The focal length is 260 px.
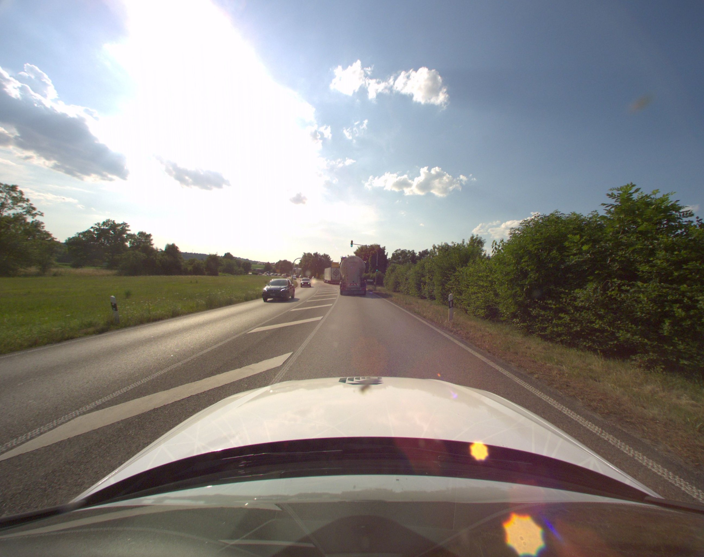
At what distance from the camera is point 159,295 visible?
716 inches

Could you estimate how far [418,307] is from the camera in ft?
45.3

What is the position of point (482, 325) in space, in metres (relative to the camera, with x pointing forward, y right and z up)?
(8.79, 4.18, -1.60)

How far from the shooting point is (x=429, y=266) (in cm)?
1907

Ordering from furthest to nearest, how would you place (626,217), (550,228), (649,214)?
(550,228)
(626,217)
(649,214)

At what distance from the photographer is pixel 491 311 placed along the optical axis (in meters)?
10.0

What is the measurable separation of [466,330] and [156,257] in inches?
3444

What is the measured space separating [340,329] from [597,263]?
21.1 ft

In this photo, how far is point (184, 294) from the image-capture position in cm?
1868

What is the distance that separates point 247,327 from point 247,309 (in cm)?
542

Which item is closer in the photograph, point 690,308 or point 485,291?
point 690,308

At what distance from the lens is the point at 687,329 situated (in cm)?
428

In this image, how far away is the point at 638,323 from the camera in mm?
4854

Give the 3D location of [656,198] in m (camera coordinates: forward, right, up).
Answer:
(4.75, 5.41, 1.39)

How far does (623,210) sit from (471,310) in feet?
21.3

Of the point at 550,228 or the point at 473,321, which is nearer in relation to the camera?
the point at 550,228

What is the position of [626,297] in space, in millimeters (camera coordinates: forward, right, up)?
(4954, 5074, -382)

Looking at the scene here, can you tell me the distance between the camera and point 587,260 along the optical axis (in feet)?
19.3

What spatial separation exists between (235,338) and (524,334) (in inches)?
320

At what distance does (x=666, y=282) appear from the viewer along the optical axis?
476 cm

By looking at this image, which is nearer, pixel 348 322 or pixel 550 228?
pixel 550 228

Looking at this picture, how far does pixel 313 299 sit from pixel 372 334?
1303cm

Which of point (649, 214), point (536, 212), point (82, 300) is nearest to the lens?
point (649, 214)
